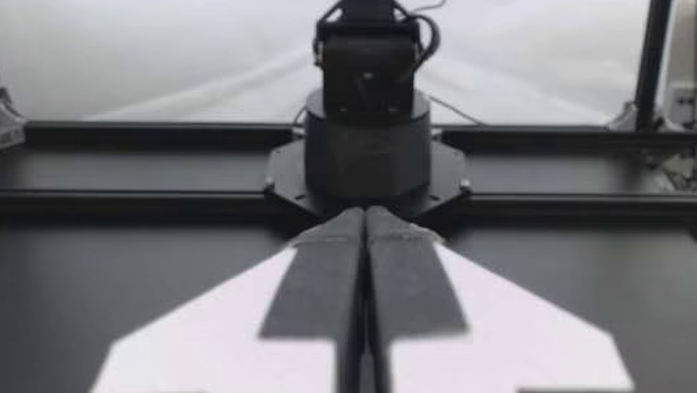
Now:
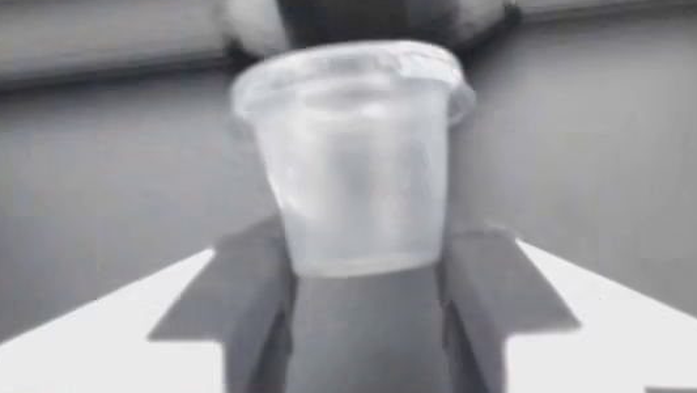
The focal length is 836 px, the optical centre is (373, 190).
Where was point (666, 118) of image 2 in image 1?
[553, 286]
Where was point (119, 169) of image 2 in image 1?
[191, 278]
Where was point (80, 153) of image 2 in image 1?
[163, 264]
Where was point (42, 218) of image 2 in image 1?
[141, 305]
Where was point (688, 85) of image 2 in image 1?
[571, 265]
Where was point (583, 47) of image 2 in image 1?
[508, 230]
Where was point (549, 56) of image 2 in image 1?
[485, 234]
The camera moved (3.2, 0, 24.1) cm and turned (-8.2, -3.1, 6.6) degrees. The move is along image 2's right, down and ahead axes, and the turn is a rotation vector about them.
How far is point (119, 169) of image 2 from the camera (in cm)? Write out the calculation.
In image 1: (191, 278)
Lens distortion: small
Corrected for the turn = (191, 278) rotated by (8.2, 3.1, -6.6) degrees = (243, 175)
Disparity in x = 243 - 119 = 124 px
Pixels from centre = 243 - 373 = -130 px
Depth = (focal length * move right - pixels from centre * move ahead) / disparity = (836 * 3.2 - (-130) * 24.1) / 124 = (2675.2 - (-3133)) / 124 = 5808.2 / 124 = 46.8 cm
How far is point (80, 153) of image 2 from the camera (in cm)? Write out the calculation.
In image 1: (163, 264)
Lens distortion: small
Corrected for the turn = (163, 264) rotated by (8.2, 3.1, -6.6) degrees = (214, 165)
Disparity in x = 214 - 80 = 134 px
Pixels from centre = 214 - 373 = -159 px
Depth = (focal length * move right - pixels from centre * move ahead) / disparity = (836 * 3.2 - (-159) * 24.1) / 134 = (2675.2 - (-3831.9)) / 134 = 6507.1 / 134 = 48.6 cm
